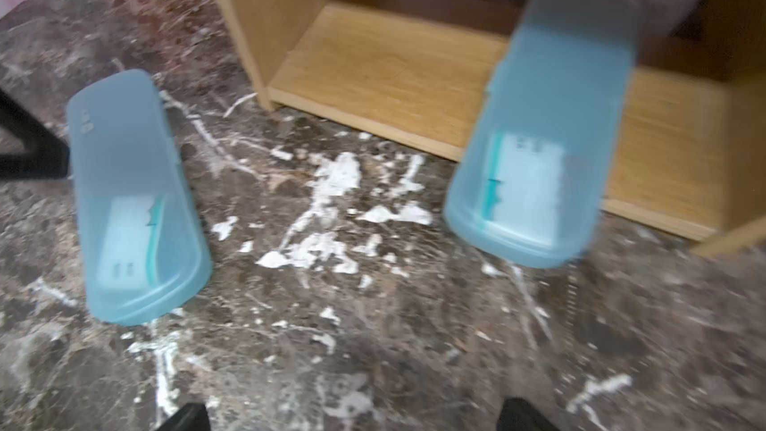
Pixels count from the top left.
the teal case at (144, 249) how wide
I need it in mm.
79 mm
